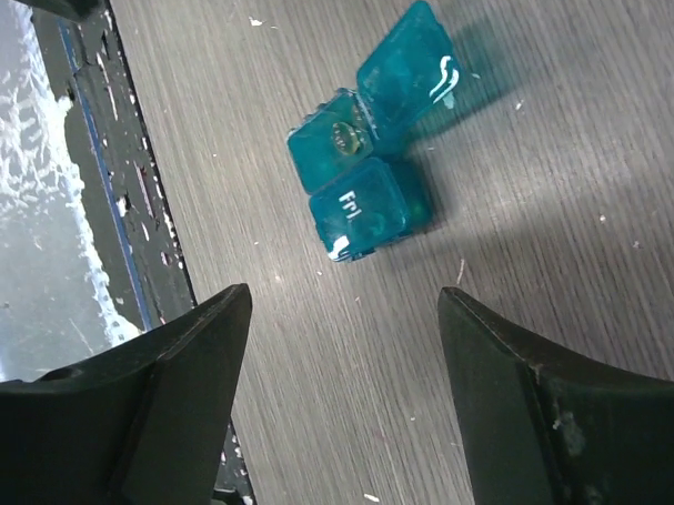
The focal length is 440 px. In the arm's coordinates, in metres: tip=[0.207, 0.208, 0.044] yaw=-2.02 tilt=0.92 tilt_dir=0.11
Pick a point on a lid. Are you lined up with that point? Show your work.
Lid: at (411, 71)
Going straight down, the gripper lands at: (397, 276)
Gap right in the image ≈ 0.021 m
Gap up in the image ≈ 0.072 m
Image right, in the arm's axes = (cos(yaw), sin(yaw)) = (cos(-2.02), sin(-2.02)) = (-0.434, -0.901)
Image up, in the arm's axes = (-sin(yaw), cos(yaw)) = (0.901, -0.434)
Move = gap right × image right + gap up × image up = 0.021 × (-0.434, -0.901) + 0.072 × (0.901, -0.434) = (0.056, -0.050) m
Target = tip + move = (0.207, 0.208) + (0.056, -0.050) = (0.263, 0.158) m
Distance to move = √(0.056² + (-0.050)²) = 0.075 m
Lined up (within 0.02 m)? 0.075 ≥ 0.02, so no
